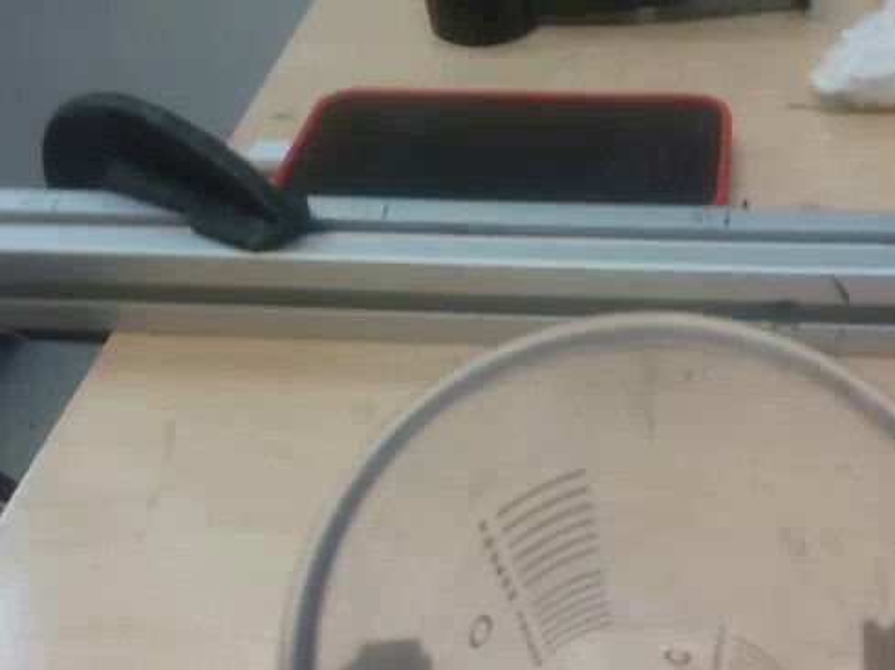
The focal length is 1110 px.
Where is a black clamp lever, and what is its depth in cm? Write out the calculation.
Location: (165, 165)
Edges: (46, 127), (310, 212)
Apparent size = sqrt((310 - 46)^2 + (212 - 127)^2) = 277 px
Real size: about 8.1 cm
Distance from the camera = focal length * real size / apparent size = 1110 * 8.1 / 277 = 32.5 cm
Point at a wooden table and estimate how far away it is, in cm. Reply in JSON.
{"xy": [165, 550], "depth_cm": 28.3}
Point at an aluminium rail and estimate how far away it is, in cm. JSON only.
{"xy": [641, 275], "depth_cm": 31.1}
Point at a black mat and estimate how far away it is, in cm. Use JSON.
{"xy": [513, 147], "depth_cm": 38.1}
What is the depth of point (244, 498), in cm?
29.4
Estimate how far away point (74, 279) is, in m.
0.325
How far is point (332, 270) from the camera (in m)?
0.318
